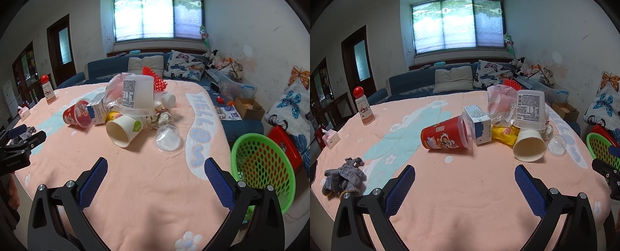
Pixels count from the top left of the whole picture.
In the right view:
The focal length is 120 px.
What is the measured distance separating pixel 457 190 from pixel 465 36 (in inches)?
112.23

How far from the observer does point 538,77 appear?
4.266 ft

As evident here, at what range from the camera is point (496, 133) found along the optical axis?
1.019 ft

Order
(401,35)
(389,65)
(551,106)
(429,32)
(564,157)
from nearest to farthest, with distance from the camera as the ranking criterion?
1. (564,157)
2. (551,106)
3. (401,35)
4. (389,65)
5. (429,32)

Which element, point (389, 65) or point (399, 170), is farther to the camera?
point (389, 65)

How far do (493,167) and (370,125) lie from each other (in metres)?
0.55

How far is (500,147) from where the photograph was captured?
29.8 centimetres

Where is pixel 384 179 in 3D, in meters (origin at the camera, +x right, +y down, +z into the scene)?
(-0.192, 0.128, 0.227)

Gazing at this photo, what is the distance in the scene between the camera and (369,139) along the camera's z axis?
365 mm

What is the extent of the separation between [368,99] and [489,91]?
1824 millimetres

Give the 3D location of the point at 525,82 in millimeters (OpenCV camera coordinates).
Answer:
(853, -613, 1511)

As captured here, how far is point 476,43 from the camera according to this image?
7.447 ft

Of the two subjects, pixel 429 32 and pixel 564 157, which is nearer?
pixel 564 157

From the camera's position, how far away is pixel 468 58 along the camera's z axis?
6.790 feet

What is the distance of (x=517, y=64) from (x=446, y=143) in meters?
2.02

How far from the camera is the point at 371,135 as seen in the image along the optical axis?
1.263ft

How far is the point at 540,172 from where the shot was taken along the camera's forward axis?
21.7cm
